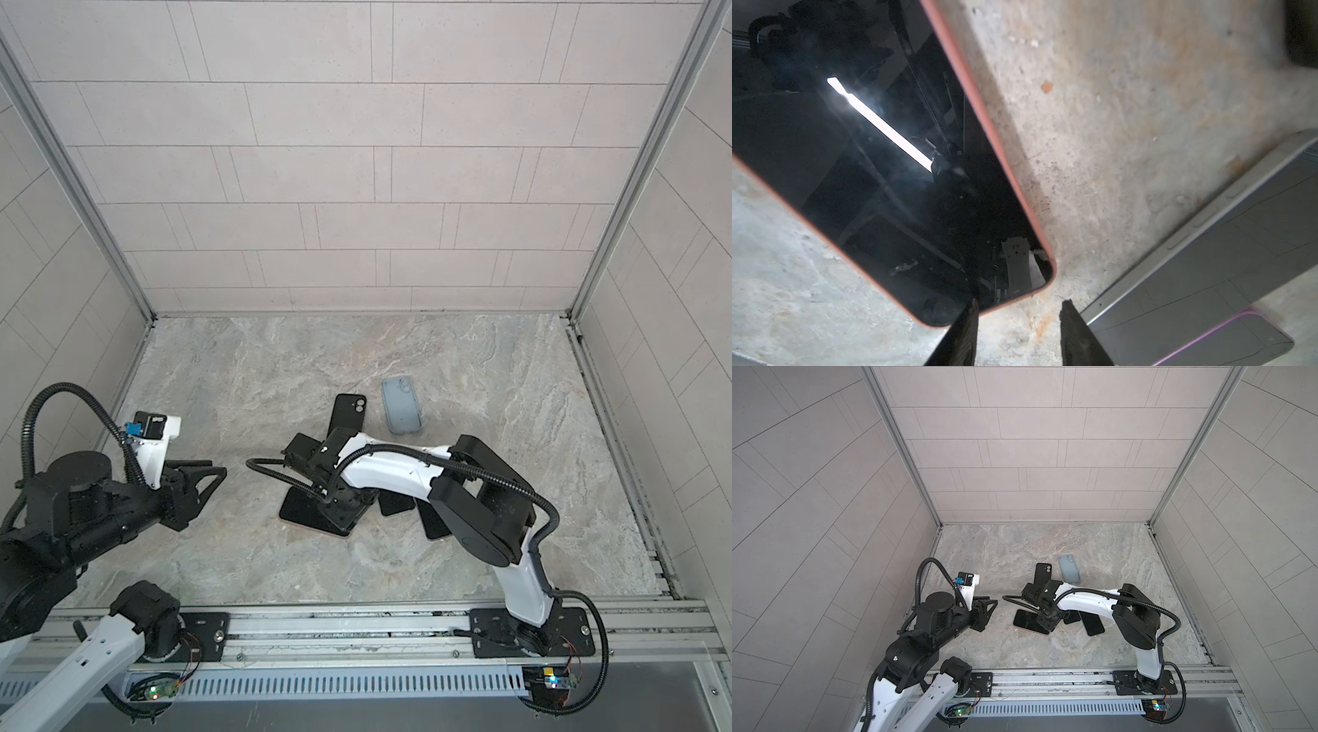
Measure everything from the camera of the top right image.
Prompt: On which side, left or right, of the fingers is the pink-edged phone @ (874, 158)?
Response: My answer: left.

